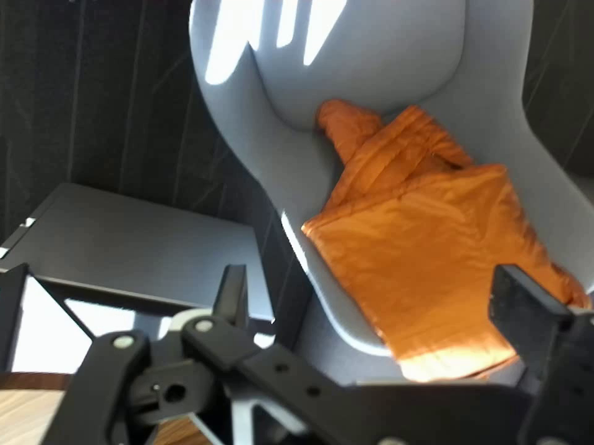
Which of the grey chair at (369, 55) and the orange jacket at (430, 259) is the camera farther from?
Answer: The farther one is the grey chair.
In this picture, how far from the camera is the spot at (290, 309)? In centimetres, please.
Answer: The camera is 159.7 centimetres from the spot at (290, 309).
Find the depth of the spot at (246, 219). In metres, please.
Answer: About 1.425 metres from the camera.
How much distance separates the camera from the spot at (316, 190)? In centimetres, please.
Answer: Its depth is about 91.4 centimetres.
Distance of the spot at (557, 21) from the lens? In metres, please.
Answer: The camera is 1.312 metres from the spot at (557, 21).
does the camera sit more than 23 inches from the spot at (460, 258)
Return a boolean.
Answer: True
